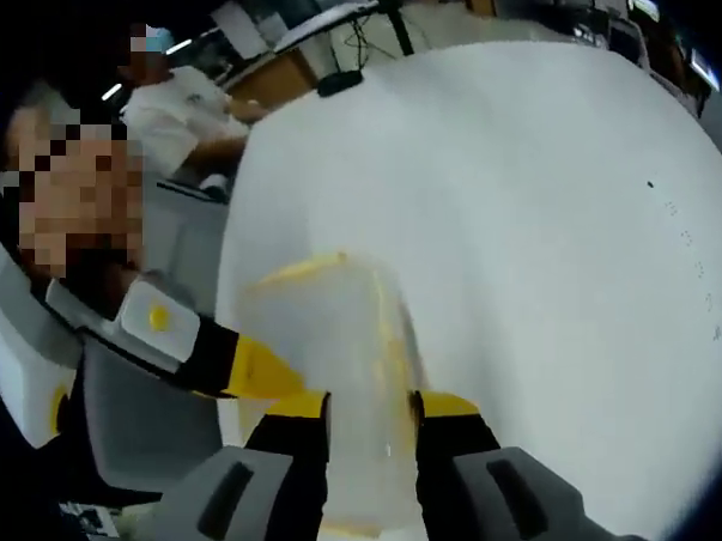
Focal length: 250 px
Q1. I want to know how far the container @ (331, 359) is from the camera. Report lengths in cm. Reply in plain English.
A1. The estimated depth of the container @ (331, 359) from the camera is 21.5 cm.

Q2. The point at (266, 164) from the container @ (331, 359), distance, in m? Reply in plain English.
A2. A straight line from the point at (266, 164) to the container @ (331, 359) would be 0.340 m long.

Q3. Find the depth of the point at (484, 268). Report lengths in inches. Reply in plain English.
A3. The point at (484, 268) sits 7.8 in from the camera.

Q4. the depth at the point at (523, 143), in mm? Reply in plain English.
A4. Relative to the camera, the point at (523, 143) sits at a depth of 228 mm.

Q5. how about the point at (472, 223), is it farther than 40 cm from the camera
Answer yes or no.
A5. No.

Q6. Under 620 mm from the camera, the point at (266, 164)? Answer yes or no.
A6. Yes.

